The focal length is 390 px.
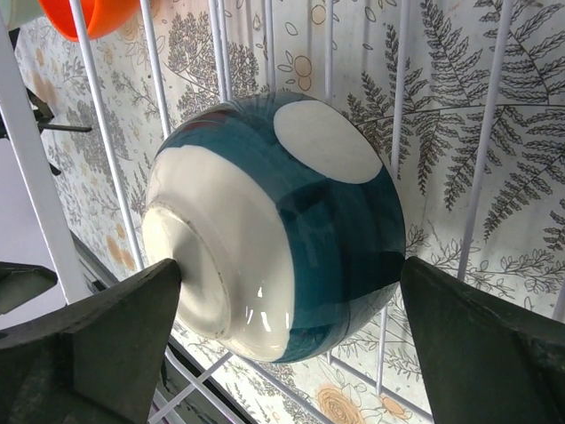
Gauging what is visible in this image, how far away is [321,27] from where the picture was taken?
6.73 inches

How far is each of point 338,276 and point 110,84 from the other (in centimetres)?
31.1

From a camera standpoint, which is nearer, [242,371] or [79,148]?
[242,371]

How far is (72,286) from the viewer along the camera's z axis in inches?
7.50

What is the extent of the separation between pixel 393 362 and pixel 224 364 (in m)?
0.210

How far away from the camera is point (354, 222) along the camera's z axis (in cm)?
11.9

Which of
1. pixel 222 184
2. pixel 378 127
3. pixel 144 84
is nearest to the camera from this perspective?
pixel 222 184

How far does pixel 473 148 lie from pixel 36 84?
0.536 metres

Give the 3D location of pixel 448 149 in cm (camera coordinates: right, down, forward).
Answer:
(6.5, -2.4, 14.9)

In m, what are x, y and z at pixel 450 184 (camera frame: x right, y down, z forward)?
(0.068, -0.011, 0.153)

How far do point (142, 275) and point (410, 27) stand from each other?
0.428 feet

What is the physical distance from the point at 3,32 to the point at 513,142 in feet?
0.623

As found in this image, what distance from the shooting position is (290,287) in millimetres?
116

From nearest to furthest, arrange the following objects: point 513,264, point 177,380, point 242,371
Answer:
1. point 513,264
2. point 242,371
3. point 177,380

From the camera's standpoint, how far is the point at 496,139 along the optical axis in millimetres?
135

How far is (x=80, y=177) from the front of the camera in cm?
49.3

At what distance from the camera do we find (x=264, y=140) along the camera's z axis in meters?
0.122

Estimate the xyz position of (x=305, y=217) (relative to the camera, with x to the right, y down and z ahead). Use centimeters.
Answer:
(0.7, 0.2, 11.4)

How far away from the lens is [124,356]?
99 millimetres

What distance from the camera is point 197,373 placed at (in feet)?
1.411

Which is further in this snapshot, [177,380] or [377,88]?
[177,380]

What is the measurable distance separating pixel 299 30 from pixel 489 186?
0.109 meters
